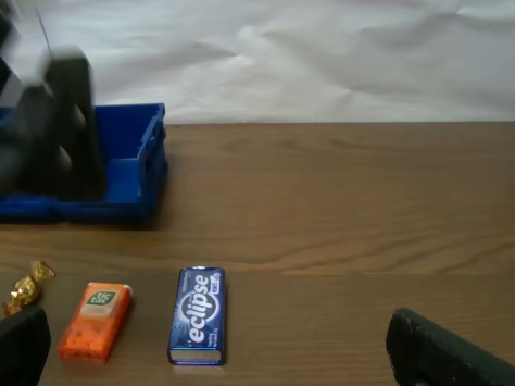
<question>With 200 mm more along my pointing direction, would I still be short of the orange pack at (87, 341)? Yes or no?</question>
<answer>no</answer>
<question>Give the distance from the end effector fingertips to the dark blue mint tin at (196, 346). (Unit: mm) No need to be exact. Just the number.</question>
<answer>166</answer>
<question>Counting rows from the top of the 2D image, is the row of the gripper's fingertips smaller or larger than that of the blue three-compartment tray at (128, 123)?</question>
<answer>larger</answer>
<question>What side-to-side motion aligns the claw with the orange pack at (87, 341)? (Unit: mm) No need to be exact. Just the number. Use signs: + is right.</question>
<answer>-101</answer>
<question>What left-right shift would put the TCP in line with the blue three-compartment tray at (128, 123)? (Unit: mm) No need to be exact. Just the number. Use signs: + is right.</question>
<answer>-134</answer>
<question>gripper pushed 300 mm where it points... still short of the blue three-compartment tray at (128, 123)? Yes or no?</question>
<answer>yes</answer>
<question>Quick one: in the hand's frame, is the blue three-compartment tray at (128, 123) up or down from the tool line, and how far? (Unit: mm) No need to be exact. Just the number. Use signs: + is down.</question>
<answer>+65</answer>
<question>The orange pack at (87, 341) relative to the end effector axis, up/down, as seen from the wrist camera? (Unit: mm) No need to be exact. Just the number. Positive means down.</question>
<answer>+142</answer>
